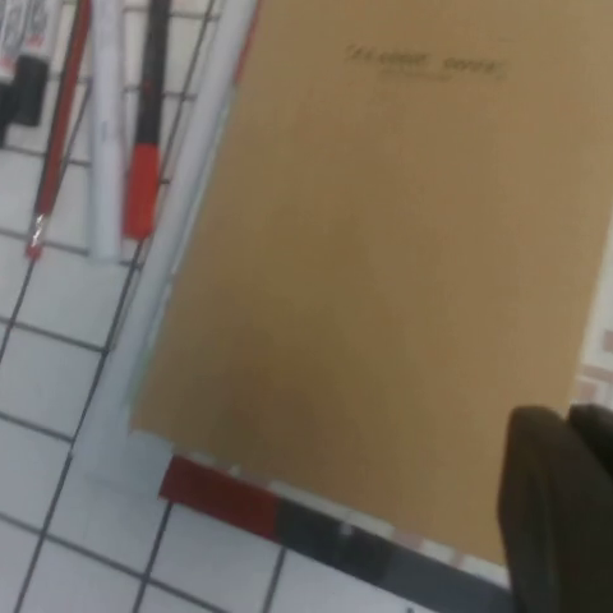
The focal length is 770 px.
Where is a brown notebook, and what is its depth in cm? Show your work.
Position in the image: (414, 256)
Edges: (215, 169), (594, 288)
Apparent size = √((594 − 215)² + (288 − 169)²) = 397 px
Real size ≈ 14.6 cm
Depth = focal length × real size / apparent size = 770 × 14.6 / 397 = 28.3 cm
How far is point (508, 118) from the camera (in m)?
0.27
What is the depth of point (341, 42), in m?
0.30
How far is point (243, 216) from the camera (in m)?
0.30
